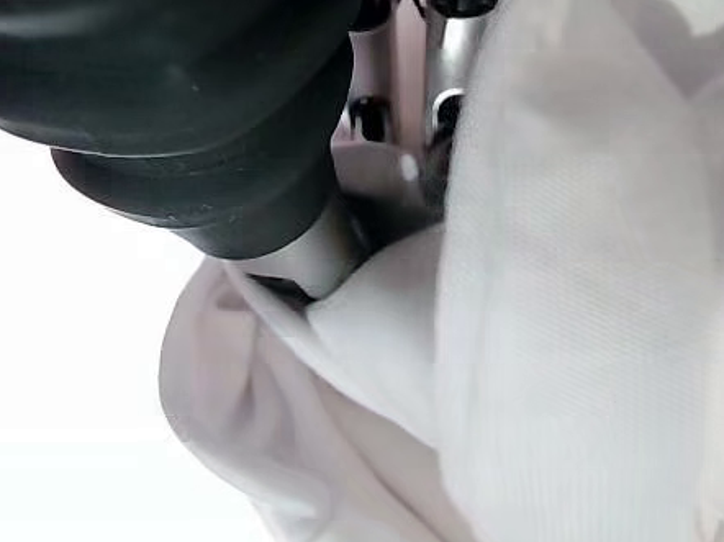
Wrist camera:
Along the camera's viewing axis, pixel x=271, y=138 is 6.2 centimeters out.
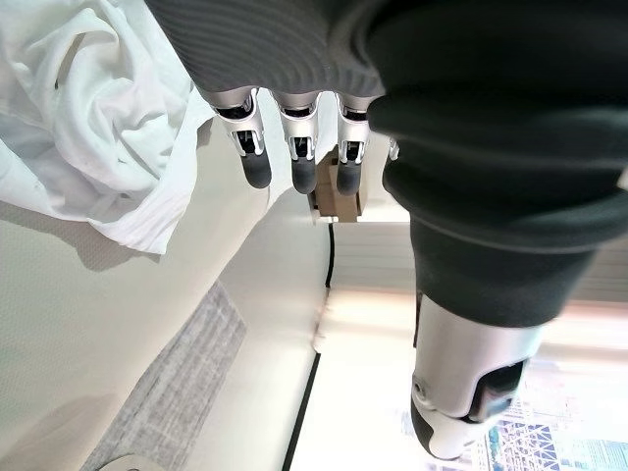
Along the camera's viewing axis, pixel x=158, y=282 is 35.2 centimeters out.
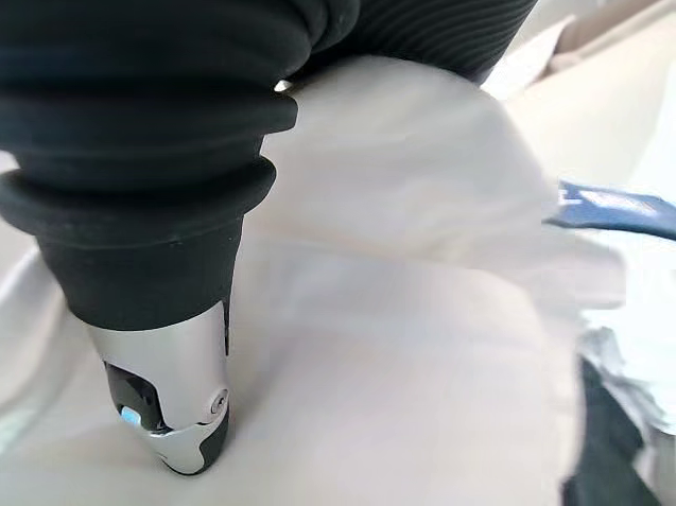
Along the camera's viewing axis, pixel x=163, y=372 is 8.2 centimeters out.
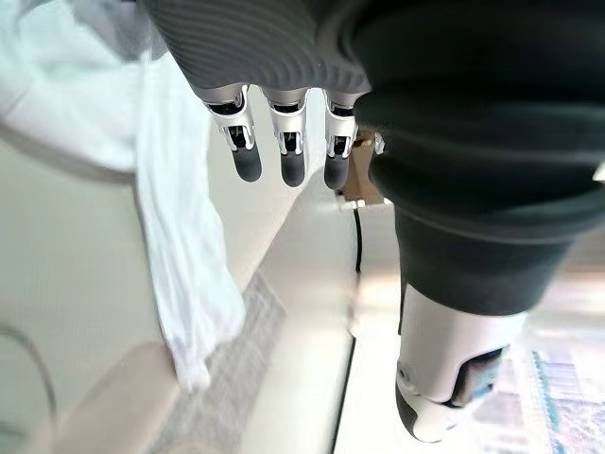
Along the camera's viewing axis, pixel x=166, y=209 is 24.4 centimeters out.
